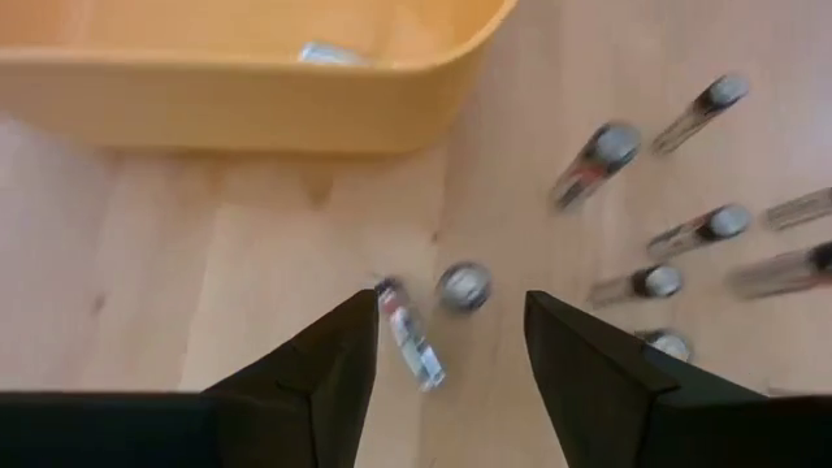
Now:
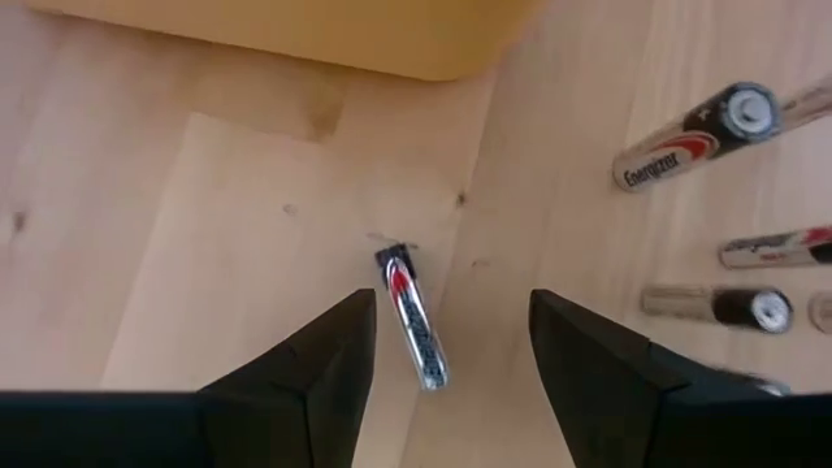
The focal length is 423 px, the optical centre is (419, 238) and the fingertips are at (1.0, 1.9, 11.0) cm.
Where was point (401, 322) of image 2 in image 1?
[397, 341]
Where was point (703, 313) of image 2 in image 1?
[621, 295]
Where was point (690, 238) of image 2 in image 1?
[622, 240]
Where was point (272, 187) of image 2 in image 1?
[287, 250]
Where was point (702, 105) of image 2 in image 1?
[587, 143]
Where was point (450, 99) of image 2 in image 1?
[416, 163]
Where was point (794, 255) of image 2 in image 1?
[687, 239]
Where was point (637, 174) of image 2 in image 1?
[564, 198]
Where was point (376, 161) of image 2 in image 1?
[364, 219]
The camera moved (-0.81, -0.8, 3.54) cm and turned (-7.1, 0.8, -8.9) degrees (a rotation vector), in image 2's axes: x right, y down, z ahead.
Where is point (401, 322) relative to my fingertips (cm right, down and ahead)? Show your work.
Match in image 1: (397, 341)
Lens distortion: small
Corrected for the turn = (397, 341) rotated by (7.1, -0.8, 8.9) degrees = (380, 282)
Disparity in y = 282 − 322 = -40 px
Pixels from centre = 282 − 238 = 44 px
Depth = (focal length × move down − pixels from centre × move ahead) ÷ disparity = (423 × (-0.8) − 44 × 3.54) ÷ (-40) = (-338.4 − 155.76) ÷ (-40) = -494.16 ÷ (-40) = 12.4 cm
Right of the camera = (x − centre x) × depth ÷ focal length = (401 − 419) × 12.4 ÷ 423 = -0.5 cm
Down from the camera = (y − centre y) × depth ÷ focal length = (322 − 238) × 12.4 ÷ 423 = 2.5 cm
From the fingertips = (right, down, depth) − fingertips = (-0.5, 2.5, 12.4) − (1.0, 1.9, 11.0) = (-1.5, 0.6, 1.4) cm
If I closed now, would that point be between the fingertips? maybe
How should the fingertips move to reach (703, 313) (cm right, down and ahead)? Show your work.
Match in image 1: (621, 295)
Lens distortion: small
Corrected for the turn = (621, 295) rotated by (7.1, -0.8, 8.9) degrees = (604, 272)
Disparity in x = 604 − 703 = -99 px
Pixels from centre = 604 − 419 = 185 px
Depth = (focal length × move right − pixels from centre × move ahead) ÷ disparity = (423 × (-0.81) − 185 × 3.54) ÷ (-99) = (-342.63 − 654.9) ÷ (-99) = -997.53 ÷ (-99) = 10.1 cm
Right of the camera = (x − centre x) × depth ÷ focal length = (703 − 419) × 10.1 ÷ 423 = 6.8 cm
Down from the camera = (y − centre y) × depth ÷ focal length = (313 − 238) × 10.1 ÷ 423 = 1.8 cm
From the fingertips = (right, down, depth) − fingertips = (6.8, 1.8, 10.1) − (1.0, 1.9, 11.0) = (5.8, -0.1, -0.9) cm
If I closed now, would that point be between the fingertips? no
